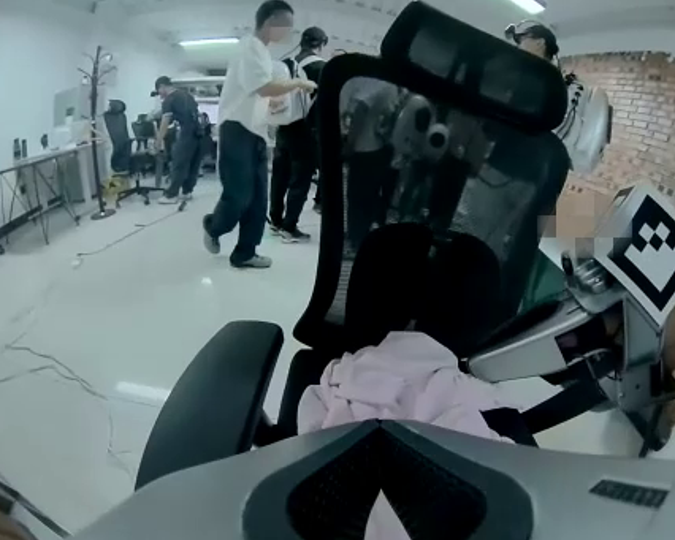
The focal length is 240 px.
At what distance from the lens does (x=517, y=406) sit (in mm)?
356

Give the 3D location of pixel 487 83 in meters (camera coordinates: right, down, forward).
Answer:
(0.251, -0.349, 0.325)

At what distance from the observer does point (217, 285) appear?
4.637 feet

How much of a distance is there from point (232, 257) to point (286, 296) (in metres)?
0.554

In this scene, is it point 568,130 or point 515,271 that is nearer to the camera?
point 515,271

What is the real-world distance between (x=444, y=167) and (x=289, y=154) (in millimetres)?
1678

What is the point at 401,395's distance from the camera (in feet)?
1.032

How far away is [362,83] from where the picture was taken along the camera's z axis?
356 mm

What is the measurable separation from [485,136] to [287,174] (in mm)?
1775

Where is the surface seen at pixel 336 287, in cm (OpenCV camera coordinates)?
(-0.2, 3.0, 42.2)

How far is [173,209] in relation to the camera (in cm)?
243.5

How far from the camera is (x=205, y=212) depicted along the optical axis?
2.447 m

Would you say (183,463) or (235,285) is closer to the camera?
(183,463)

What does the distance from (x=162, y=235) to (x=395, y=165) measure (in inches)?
86.46

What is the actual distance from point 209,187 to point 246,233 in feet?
7.881

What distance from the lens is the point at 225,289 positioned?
139.4cm

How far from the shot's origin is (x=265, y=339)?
0.875 feet

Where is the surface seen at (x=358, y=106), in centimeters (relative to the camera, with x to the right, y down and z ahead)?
(2.7, -27.5, 36.6)

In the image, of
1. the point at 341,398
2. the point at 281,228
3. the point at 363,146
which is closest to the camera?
the point at 341,398

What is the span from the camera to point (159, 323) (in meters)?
1.067

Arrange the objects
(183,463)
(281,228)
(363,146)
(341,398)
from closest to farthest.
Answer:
1. (183,463)
2. (341,398)
3. (363,146)
4. (281,228)

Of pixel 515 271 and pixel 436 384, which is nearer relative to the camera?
pixel 436 384

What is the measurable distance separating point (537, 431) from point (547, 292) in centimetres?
116.1
